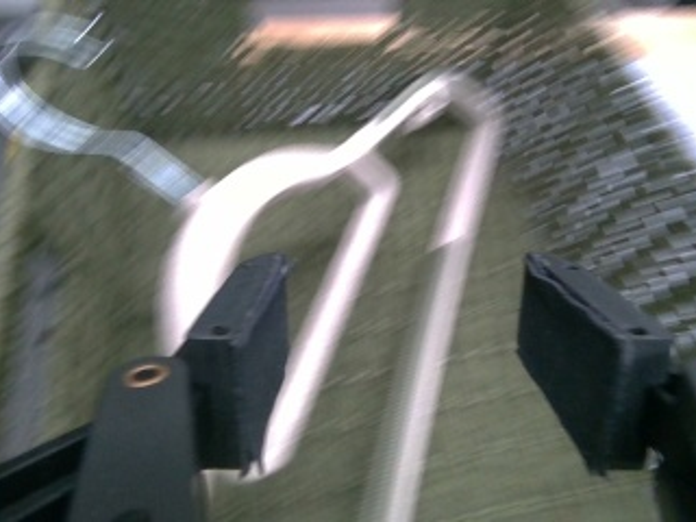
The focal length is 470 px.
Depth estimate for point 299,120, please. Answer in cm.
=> Point 299,120 has a depth from the camera of 33 centimeters.
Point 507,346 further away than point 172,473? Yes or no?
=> Yes
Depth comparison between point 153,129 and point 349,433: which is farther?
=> Comparing point 349,433 and point 153,129, the more distant object is point 153,129.
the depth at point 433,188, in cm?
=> Point 433,188 appears at a camera distance of 31 centimeters.
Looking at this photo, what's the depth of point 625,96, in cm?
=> From where the picture was taken, point 625,96 is about 22 centimeters away.
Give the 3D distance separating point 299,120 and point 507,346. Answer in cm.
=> The direct distance between point 299,120 and point 507,346 works out to 20 centimeters.
